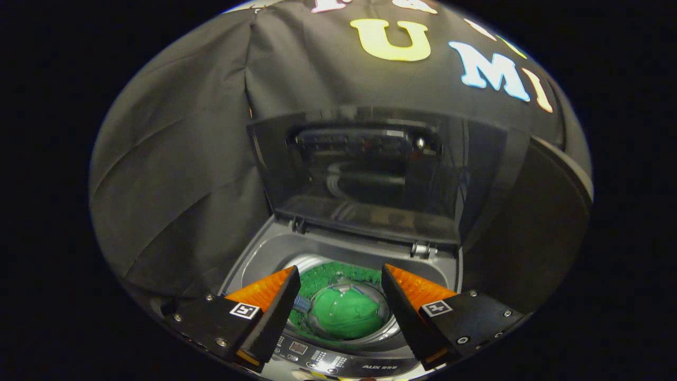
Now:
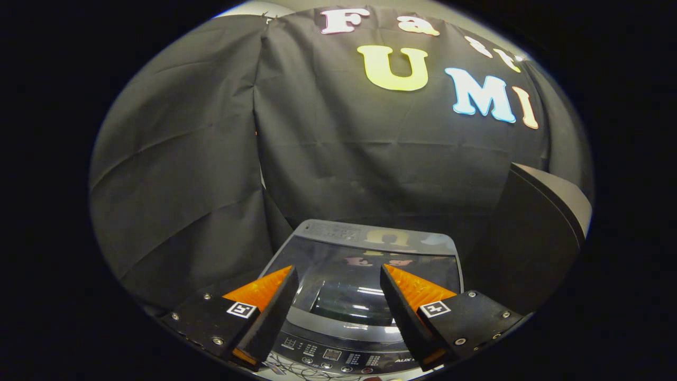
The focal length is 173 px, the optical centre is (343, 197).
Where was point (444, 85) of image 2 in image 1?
[449, 57]
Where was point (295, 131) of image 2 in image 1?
[290, 105]
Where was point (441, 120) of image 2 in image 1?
[449, 90]
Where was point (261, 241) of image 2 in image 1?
[261, 218]
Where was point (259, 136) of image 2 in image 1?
[254, 113]
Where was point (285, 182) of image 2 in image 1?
[282, 157]
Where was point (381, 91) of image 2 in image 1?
[379, 61]
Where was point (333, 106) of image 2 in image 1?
[328, 77]
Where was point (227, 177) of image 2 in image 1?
[224, 156]
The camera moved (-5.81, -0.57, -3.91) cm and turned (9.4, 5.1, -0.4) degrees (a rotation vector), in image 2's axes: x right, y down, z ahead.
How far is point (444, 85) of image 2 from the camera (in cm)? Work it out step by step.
In image 1: (449, 57)
Lens distortion: too large to triangulate
Depth ≈ 50.0 cm
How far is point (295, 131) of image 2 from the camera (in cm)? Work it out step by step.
In image 1: (290, 105)
Lens distortion: too large to triangulate
Depth ≈ 61.1 cm
